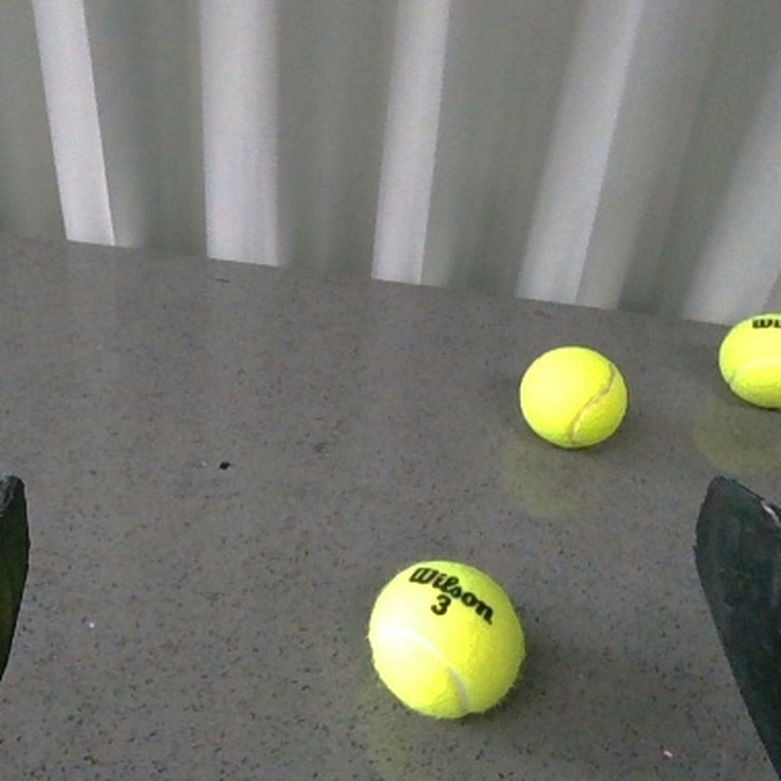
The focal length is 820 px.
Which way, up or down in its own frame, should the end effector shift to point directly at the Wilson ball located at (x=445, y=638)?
Go down.

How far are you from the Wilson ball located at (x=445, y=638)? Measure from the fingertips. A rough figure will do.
Something like 28 cm.

